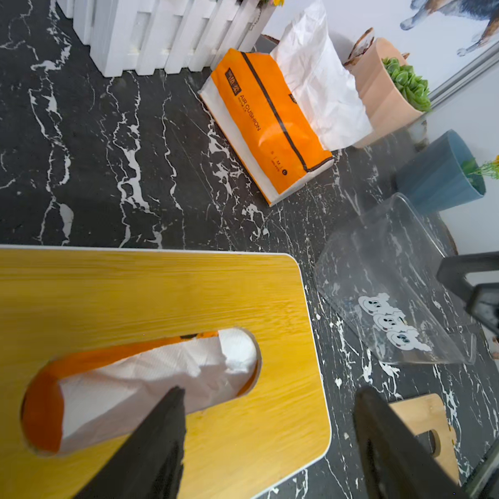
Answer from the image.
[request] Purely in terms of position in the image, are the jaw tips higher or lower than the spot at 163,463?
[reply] Higher
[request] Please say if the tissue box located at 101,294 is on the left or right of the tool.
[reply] Left
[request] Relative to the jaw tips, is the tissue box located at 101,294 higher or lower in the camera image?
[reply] Higher
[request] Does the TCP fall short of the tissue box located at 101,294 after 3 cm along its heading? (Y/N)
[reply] Y
